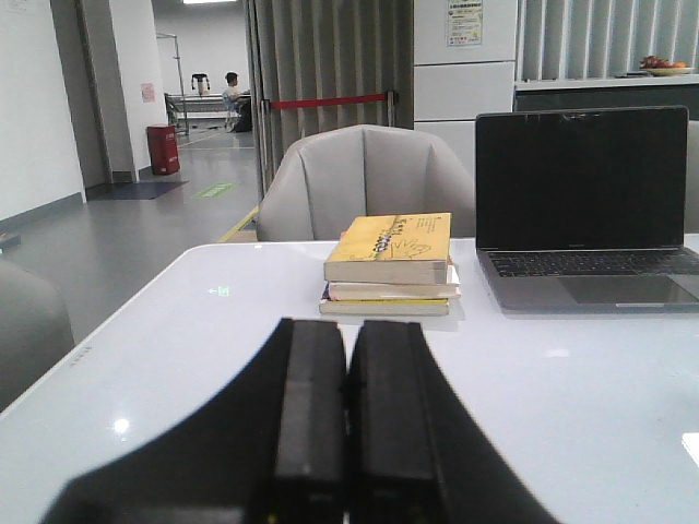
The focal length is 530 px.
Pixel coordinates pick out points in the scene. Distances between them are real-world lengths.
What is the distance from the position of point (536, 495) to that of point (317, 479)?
34.2cm

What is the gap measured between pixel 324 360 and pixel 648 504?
1.132ft

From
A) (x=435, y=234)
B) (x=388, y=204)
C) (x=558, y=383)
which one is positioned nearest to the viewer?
(x=558, y=383)

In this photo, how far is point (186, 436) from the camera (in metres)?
0.075

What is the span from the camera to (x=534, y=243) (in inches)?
32.05

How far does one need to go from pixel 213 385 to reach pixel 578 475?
0.314 metres

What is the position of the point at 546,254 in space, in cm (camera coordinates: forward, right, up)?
(78.7, 28.7, -2.5)

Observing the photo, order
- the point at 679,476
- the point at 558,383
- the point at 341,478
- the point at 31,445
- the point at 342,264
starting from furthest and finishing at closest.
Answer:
the point at 342,264, the point at 558,383, the point at 31,445, the point at 679,476, the point at 341,478

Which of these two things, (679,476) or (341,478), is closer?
(341,478)

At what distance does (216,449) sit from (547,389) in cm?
45.6

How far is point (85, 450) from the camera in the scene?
1.386ft

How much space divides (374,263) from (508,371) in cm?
19.6

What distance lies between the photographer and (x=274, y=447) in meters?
0.076

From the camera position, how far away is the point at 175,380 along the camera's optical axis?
20.37 inches

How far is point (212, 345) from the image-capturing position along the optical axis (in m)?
0.583

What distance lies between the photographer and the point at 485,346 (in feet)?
1.811

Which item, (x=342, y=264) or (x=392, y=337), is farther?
(x=342, y=264)

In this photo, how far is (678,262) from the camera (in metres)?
0.734

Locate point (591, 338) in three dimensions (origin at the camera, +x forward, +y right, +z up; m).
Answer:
(0.556, 0.248, -0.104)

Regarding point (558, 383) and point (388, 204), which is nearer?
point (558, 383)

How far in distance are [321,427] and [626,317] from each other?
23.93 inches

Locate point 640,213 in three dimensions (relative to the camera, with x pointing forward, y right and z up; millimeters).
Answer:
(796, 427, 36)

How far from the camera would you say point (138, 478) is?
0.065 metres
